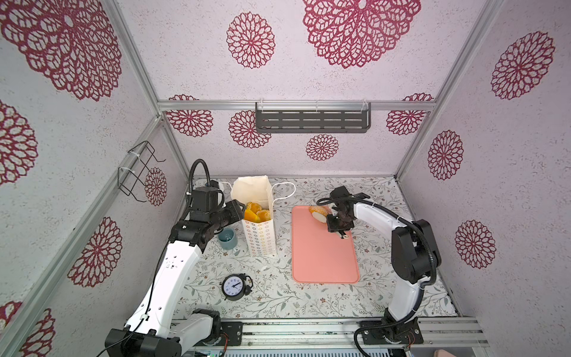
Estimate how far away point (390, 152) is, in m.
1.164
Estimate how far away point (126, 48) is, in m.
0.761
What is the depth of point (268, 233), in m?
0.794
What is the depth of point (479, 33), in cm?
74.6
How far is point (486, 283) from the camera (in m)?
0.752
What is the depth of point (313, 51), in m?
0.808
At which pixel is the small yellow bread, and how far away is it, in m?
(264, 215), 0.887 m
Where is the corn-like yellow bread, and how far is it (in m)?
(254, 207), 0.960 m
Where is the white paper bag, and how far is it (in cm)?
(246, 189), 90.4 cm
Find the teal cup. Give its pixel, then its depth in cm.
(228, 240), 90.6 cm
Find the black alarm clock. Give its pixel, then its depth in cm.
(235, 287), 82.8 cm
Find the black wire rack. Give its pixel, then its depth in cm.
(136, 166), 80.4 cm
